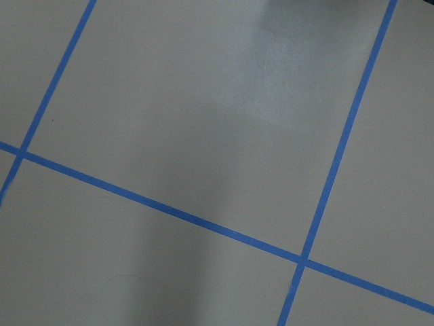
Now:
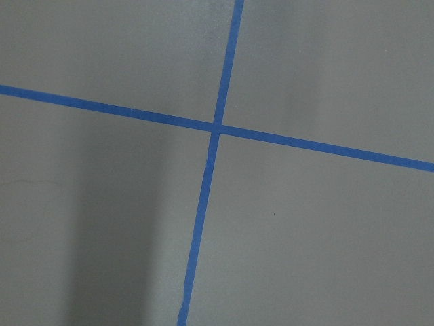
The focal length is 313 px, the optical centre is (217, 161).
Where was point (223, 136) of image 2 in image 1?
[307, 269]
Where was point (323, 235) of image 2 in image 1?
out of view
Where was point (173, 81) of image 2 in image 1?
[273, 213]
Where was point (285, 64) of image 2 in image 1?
[370, 215]
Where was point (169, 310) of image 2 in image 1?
out of view
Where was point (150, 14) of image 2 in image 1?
[262, 155]
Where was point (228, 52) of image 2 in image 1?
[322, 197]
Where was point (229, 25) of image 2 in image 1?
[327, 175]
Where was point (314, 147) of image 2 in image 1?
[387, 295]
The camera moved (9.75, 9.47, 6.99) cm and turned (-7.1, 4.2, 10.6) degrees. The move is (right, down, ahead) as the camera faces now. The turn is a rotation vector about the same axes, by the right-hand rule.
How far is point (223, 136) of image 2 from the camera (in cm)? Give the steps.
Same point in image 1: (307, 269)
Lens distortion: small
Without the rotation = (307, 269) rotated by (7.1, -4.2, -10.6) degrees = (294, 211)
Shift in y = 211 - 136 = 75 px
Pixels from centre = 211 - 161 = 50 px
Depth = (focal length × move down - pixels from centre × move ahead) / shift = (313 × 9.47 - 50 × 6.99) / 75 = (2964.11 - 349.5) / 75 = 2614.61 / 75 = 34.9 cm
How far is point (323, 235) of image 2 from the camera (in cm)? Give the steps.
Same point in image 1: out of view, so can't triangulate
Estimated depth ≈ 36.1 cm
